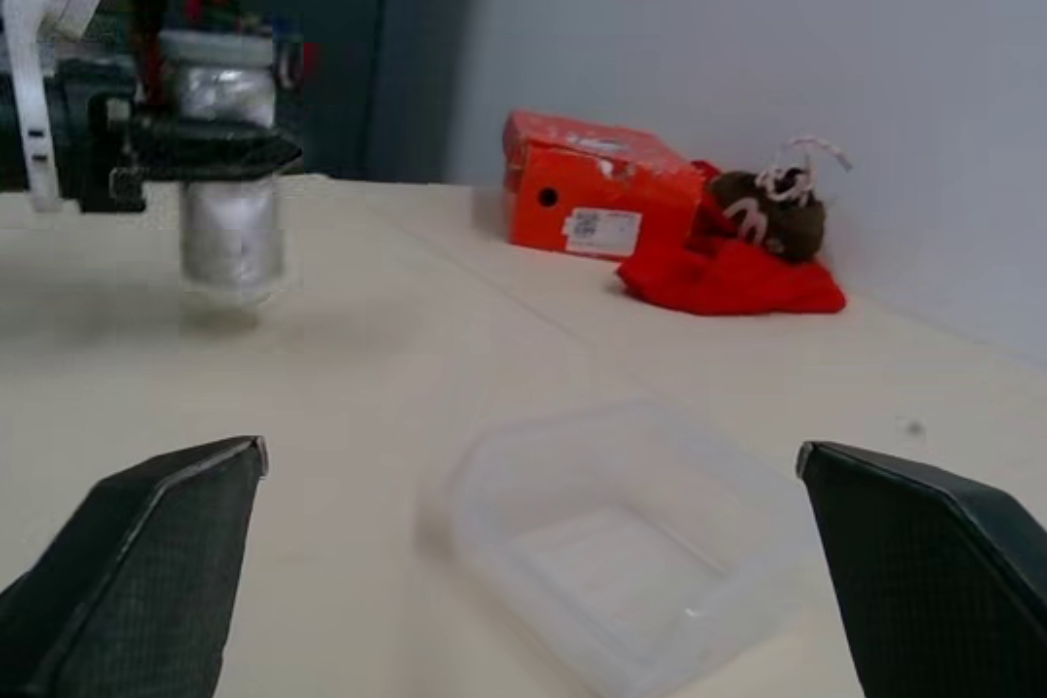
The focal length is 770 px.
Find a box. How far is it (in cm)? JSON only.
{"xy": [592, 189], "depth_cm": 68.8}
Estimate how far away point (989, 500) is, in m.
0.072
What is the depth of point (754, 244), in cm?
76.9
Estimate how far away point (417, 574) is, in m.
0.284
